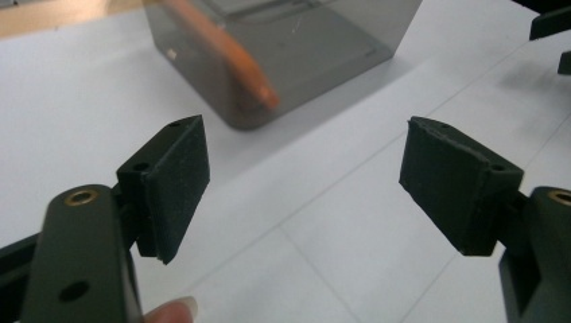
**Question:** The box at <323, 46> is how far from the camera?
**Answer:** The camera is 0.22 m from the box at <323, 46>.

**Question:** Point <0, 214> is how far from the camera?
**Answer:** The camera is 0.18 m from point <0, 214>.

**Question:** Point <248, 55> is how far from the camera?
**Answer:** The camera is 0.18 m from point <248, 55>.

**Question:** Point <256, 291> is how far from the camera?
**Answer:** The camera is 0.17 m from point <256, 291>.

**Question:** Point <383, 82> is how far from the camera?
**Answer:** The camera is 0.31 m from point <383, 82>.

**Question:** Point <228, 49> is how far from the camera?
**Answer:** The camera is 0.18 m from point <228, 49>.

